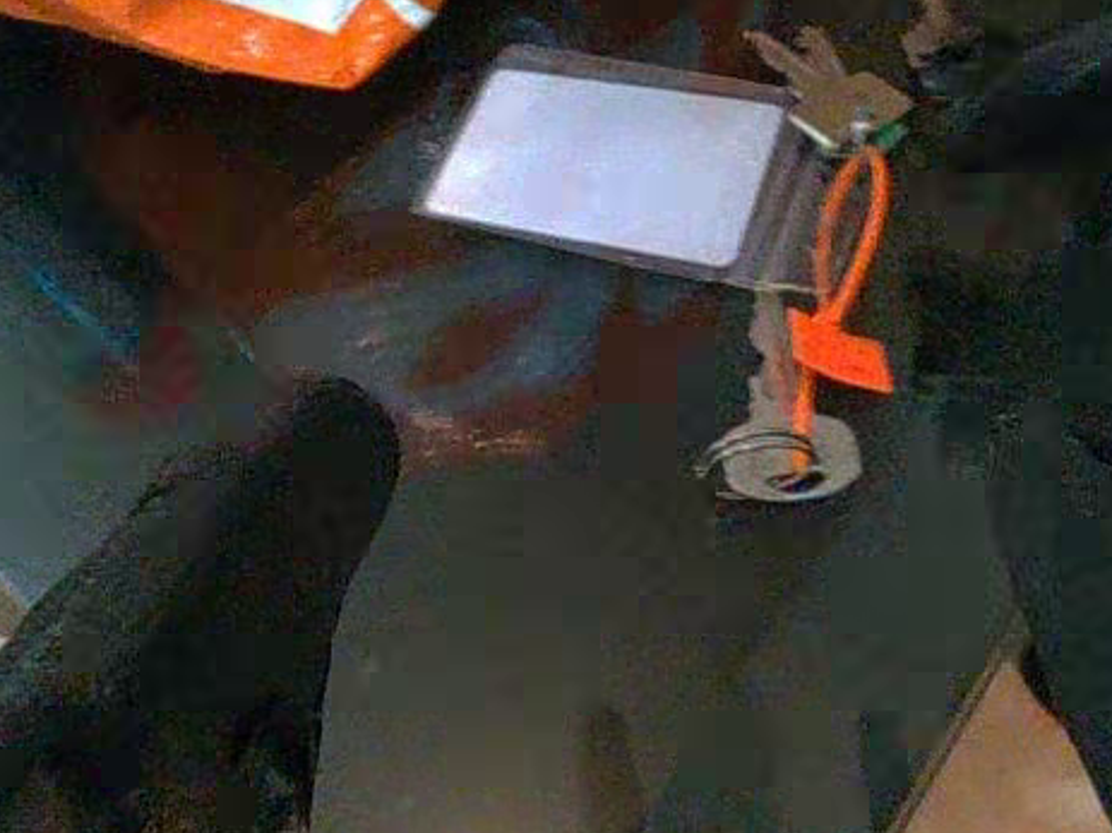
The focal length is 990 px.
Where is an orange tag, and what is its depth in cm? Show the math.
Position in the image: (849, 358)
Opposite edges: (791, 336), (892, 375)
Apparent size = √((892 - 791)² + (375 - 336)²) = 108 px
Real size ≈ 2.4 cm
Depth = focal length · real size / apparent size = 990 · 2.4 / 108 = 22.0 cm
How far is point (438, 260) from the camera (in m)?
0.249
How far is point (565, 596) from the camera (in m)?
0.206
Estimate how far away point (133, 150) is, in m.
0.289
